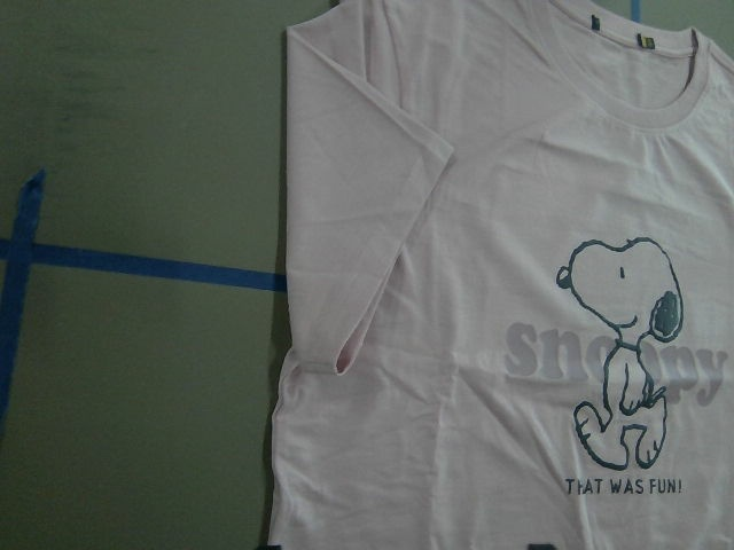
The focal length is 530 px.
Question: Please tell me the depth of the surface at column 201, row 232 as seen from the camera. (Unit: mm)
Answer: 289 mm

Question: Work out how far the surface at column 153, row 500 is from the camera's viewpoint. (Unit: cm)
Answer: 26.6 cm

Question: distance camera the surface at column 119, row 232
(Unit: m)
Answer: 0.274 m

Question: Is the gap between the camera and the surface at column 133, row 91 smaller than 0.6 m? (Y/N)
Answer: Y

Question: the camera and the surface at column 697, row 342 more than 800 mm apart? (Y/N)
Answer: N

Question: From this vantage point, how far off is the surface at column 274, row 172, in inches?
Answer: 12.1 in

